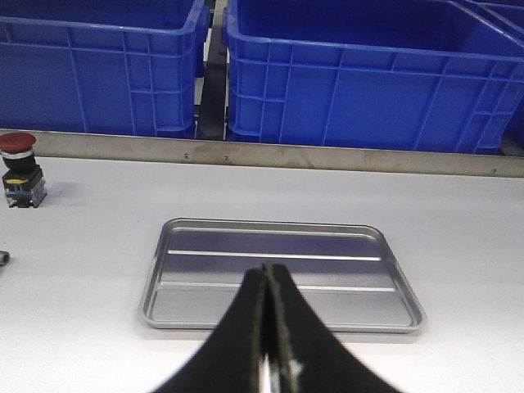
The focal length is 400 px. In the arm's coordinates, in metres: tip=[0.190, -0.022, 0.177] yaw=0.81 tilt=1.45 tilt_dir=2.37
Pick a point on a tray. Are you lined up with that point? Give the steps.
Tray: pixel (327, 242)
Spot straight below the gripper: below the image
Gap right in the image: about 0.076 m
Gap up in the image: about 0.271 m
Image right, in the arm's axes = (cos(yaw), sin(yaw)) = (cos(0.81), sin(0.81)) = (0.689, 0.724)
Image up, in the arm's axes = (-sin(yaw), cos(yaw)) = (-0.724, 0.689)
Move = gap right * image right + gap up * image up = 0.076 * (0.689, 0.724) + 0.271 * (-0.724, 0.689) = (-0.144, 0.242) m
Target = tip + move = (0.190, -0.022) + (-0.144, 0.242) = (0.046, 0.220) m
Length of the move = sqrt((-0.144)^2 + 0.242^2) = 0.282 m
Lined up (within 0.02 m)? 0.282 >= 0.02, so no
